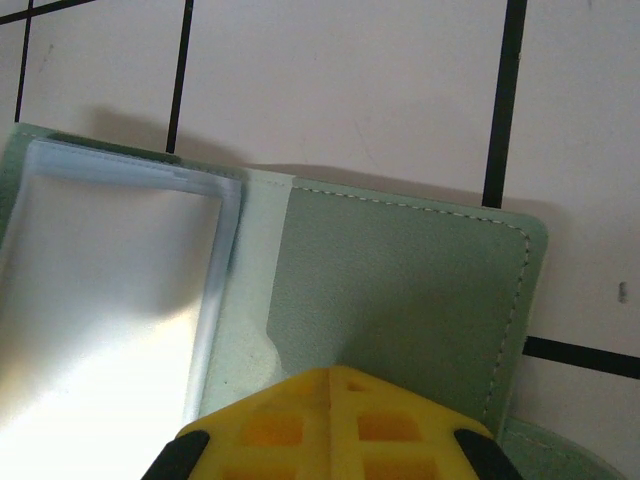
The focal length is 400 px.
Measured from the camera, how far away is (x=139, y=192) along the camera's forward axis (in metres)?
0.104

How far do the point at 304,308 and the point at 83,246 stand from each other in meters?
0.063

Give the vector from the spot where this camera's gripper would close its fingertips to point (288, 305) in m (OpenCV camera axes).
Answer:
(-0.010, -0.019, 0.009)

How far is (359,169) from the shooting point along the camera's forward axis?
9.9cm

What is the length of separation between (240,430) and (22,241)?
0.087 metres

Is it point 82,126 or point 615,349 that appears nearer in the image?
point 615,349

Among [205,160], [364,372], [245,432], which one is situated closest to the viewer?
[245,432]

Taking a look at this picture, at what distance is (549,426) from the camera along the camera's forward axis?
7.7 centimetres

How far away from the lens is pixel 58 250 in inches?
4.23

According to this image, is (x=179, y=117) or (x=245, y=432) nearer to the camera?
(x=245, y=432)

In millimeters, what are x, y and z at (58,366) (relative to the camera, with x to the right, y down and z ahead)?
(-71, 33, 107)

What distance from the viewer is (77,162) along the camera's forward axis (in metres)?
0.107

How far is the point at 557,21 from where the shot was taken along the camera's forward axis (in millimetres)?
80

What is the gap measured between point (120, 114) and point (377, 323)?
11.9 cm

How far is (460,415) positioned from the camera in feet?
0.220

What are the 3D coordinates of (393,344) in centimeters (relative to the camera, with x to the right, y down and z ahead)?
(1.7, 2.3, 8.9)

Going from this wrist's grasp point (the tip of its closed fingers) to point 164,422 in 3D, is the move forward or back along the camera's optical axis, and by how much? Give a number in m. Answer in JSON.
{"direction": "forward", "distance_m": 0.017}

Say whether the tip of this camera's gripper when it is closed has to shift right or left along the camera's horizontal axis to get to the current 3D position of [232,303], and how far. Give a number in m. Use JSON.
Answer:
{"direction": "left", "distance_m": 0.026}

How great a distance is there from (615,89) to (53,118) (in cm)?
19.0

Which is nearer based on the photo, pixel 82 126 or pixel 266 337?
pixel 266 337

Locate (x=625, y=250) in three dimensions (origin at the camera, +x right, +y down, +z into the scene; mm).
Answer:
(57, 1, 73)

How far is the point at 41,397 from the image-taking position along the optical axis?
0.351ft

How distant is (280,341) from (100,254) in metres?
0.054

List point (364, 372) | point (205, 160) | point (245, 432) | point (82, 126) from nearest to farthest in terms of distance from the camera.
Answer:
point (245, 432), point (364, 372), point (205, 160), point (82, 126)

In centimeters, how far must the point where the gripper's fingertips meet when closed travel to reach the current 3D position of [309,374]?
1.1

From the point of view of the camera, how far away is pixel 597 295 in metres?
0.075
